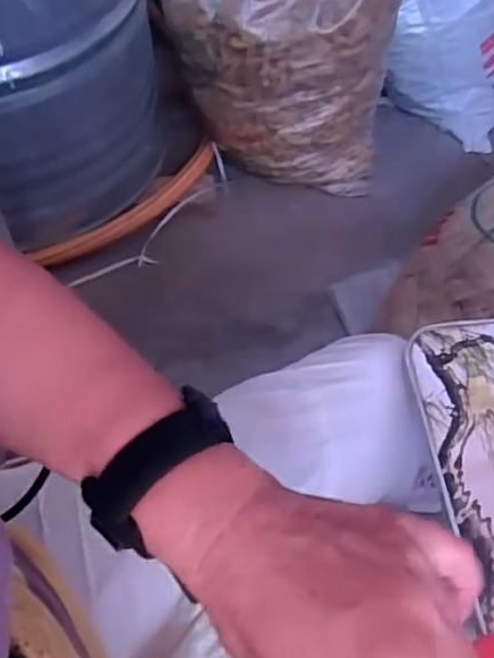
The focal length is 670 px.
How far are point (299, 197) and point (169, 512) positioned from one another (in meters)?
1.121

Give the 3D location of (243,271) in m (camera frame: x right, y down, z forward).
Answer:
(-0.004, -0.103, 1.191)

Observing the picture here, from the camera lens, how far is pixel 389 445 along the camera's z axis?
426 mm

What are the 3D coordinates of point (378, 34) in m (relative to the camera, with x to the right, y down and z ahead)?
(0.234, -0.520, 1.146)

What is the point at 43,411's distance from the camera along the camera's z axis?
284mm

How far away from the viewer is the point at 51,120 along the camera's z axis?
106.9cm

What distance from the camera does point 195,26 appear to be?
1129 mm

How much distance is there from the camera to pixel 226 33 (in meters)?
1.112

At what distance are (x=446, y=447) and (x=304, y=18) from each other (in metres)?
0.892

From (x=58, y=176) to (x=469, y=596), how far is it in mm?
1016

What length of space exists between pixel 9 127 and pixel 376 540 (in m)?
0.932

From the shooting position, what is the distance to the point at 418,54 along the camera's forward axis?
4.446 feet

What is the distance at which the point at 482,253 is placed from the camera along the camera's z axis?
870mm

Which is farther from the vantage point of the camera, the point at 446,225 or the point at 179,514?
the point at 446,225

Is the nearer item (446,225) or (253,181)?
(446,225)

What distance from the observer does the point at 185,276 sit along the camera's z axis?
3.988 ft

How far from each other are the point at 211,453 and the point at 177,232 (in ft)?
3.306

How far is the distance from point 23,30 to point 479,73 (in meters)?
0.907

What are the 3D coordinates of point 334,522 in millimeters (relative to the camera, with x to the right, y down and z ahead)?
(36, 77, 265)

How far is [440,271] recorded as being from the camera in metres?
0.922

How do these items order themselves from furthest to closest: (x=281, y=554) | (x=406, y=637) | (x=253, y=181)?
1. (x=253, y=181)
2. (x=281, y=554)
3. (x=406, y=637)

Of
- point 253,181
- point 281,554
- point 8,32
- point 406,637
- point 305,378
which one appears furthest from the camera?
point 253,181
